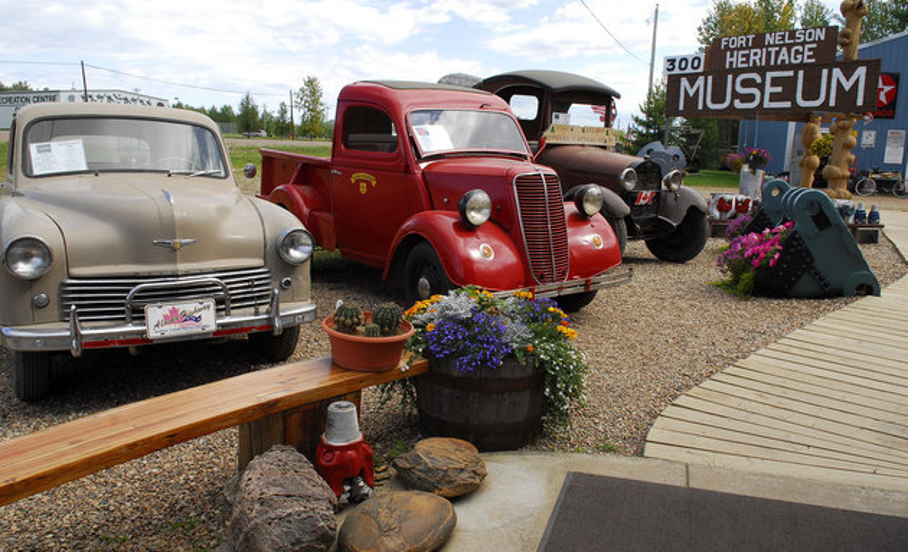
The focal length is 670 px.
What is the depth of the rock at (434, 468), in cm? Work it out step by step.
Edge pixels: (395, 458), (483, 482)
True size: about 37.9 cm
Size in pixels = sqrt((483 - 395)^2 + (482 - 458)^2) = 91 px
Distance = focal length * true size / size in pixels = 670 * 37.9 / 91 = 279.0 cm
